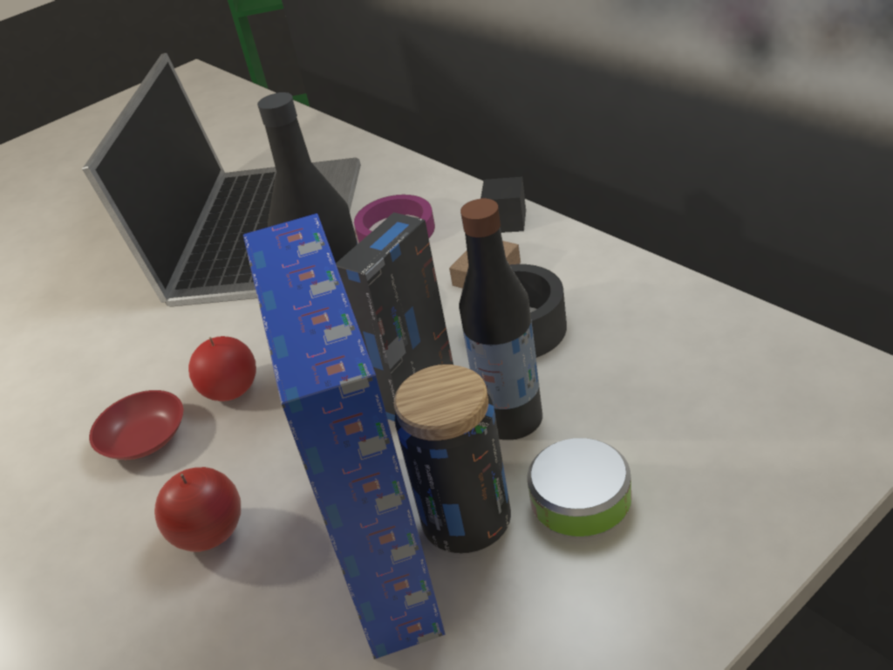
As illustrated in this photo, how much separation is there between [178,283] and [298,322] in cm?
58.0

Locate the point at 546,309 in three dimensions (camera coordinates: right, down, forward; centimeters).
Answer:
(9.8, -2.5, 92.5)

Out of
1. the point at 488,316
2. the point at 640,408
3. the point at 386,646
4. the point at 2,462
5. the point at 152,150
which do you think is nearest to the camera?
the point at 386,646

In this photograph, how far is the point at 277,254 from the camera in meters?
0.66

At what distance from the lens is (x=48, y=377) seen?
104.5 cm

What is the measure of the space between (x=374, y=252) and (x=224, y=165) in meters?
0.66

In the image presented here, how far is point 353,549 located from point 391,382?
0.838ft

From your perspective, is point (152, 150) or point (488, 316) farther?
point (152, 150)

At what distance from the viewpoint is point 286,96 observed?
2.600ft

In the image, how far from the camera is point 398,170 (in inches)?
50.72

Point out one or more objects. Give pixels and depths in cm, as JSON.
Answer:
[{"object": "jar", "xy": [453, 457], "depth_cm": 69.3}, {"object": "bottle", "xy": [499, 324], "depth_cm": 77.6}]

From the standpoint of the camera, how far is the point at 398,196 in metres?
1.19

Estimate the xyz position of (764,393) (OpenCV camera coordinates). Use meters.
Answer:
(0.291, 0.054, 0.857)

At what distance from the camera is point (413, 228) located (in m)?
0.83

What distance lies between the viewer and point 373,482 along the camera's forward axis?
59.8 cm

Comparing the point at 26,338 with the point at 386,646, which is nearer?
the point at 386,646

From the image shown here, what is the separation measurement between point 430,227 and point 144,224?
335mm

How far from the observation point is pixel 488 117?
4.942 feet
